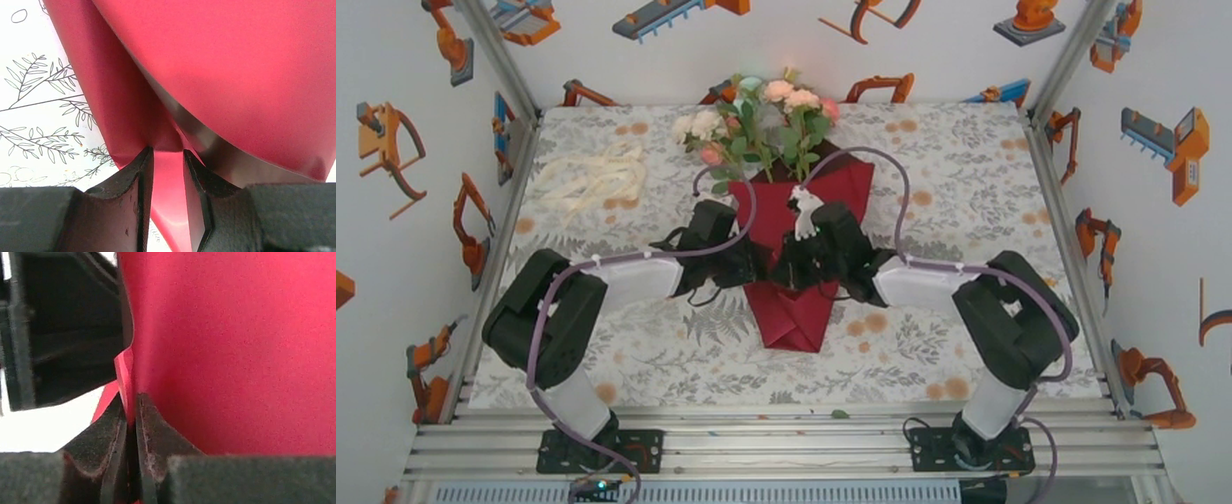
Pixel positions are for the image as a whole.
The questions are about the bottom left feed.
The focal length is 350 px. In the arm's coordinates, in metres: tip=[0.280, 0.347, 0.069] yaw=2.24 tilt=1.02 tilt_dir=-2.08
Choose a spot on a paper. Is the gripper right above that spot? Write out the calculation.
Paper: at (267, 295)
Spot straight below the gripper: (168, 394)
Offset right in the picture ≈ 0.049 m
Offset up in the picture ≈ 0.047 m
Picture right, in the arm's axes = (cos(yaw), sin(yaw)) = (cos(2.24), sin(2.24)) = (-0.620, 0.784)
Picture up, in the arm's axes = (-sin(yaw), cos(yaw)) = (-0.784, -0.620)
Move = offset right × picture right + offset up × picture up = 0.049 × (-0.620, 0.784) + 0.047 × (-0.784, -0.620) = (-0.067, 0.009) m
New position = tip + move = (0.280, 0.347) + (-0.067, 0.009) = (0.213, 0.356) m
Length of the move = √((-0.067)² + 0.009²) = 0.068 m
Lined up (within 0.02 m)? 0.068 ≥ 0.02, so no
